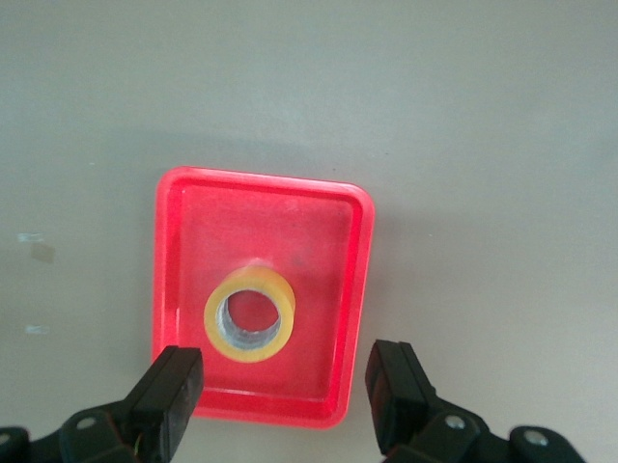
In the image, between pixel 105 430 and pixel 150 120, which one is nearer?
pixel 105 430

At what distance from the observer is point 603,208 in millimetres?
470

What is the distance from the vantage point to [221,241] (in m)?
0.488

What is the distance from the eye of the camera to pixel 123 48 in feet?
1.475

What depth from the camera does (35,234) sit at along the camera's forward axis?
494 mm

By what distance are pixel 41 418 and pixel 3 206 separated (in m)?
0.312

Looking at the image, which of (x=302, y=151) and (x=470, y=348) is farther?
(x=470, y=348)

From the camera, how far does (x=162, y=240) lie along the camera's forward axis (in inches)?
18.15

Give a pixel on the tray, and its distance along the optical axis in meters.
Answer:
(351, 289), 0.470 meters

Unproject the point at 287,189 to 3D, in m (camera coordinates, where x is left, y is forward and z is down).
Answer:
(0.030, 0.461, -0.054)

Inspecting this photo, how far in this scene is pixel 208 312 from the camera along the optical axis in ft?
1.413

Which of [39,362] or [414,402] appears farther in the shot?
[39,362]

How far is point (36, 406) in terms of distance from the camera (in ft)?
1.774

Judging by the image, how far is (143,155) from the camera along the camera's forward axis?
472mm

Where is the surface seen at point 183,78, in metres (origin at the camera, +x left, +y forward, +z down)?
(0.156, 0.454, -0.189)

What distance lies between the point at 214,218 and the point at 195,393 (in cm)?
32.2

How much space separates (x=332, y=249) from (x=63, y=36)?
421mm

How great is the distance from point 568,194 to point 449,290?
0.628ft
